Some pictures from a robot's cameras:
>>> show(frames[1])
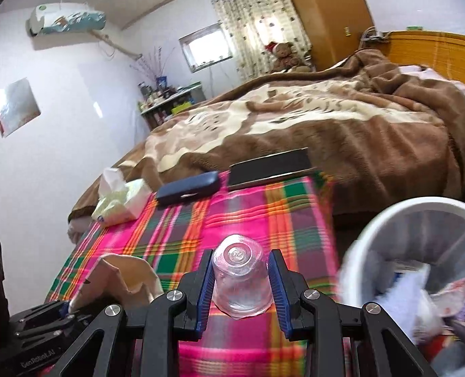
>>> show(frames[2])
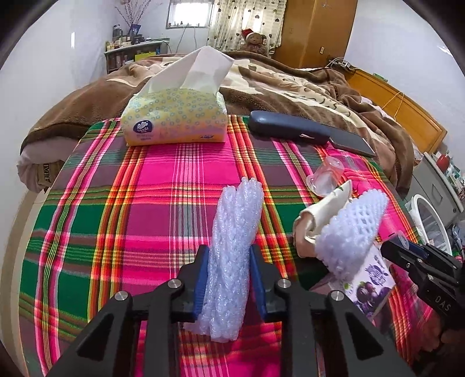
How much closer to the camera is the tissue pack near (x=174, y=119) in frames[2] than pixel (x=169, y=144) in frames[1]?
775 mm

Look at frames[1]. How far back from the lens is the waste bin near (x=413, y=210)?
189 mm

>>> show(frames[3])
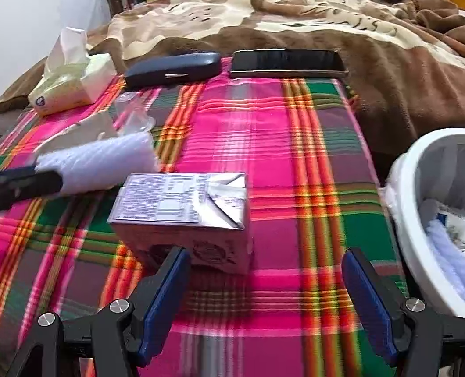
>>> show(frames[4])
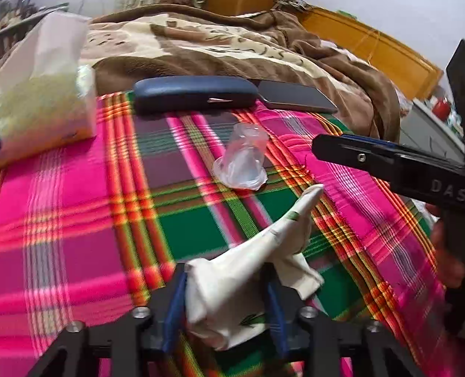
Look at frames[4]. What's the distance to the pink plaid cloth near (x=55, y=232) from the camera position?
118 mm

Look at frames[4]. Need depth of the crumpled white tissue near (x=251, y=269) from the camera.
100 mm

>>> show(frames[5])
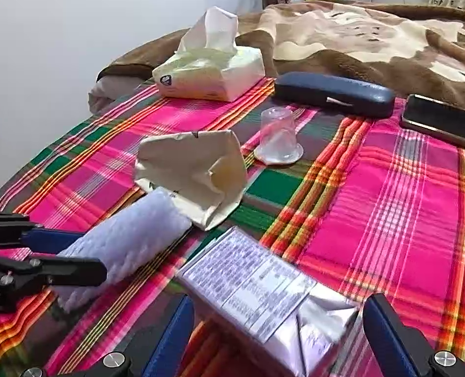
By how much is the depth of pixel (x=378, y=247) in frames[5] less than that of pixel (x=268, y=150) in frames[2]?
59 mm

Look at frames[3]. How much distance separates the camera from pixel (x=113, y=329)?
68 mm

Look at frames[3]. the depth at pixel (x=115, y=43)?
596 mm

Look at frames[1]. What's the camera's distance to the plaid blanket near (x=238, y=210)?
316 mm

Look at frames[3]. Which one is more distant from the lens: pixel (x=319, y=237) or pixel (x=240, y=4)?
pixel (x=240, y=4)

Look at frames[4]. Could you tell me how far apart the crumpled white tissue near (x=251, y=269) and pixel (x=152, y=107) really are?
198 mm

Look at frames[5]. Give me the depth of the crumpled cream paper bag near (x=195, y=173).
227 mm

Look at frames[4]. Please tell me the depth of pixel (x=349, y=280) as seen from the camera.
143 mm

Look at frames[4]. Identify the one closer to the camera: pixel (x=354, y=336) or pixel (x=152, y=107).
pixel (x=354, y=336)

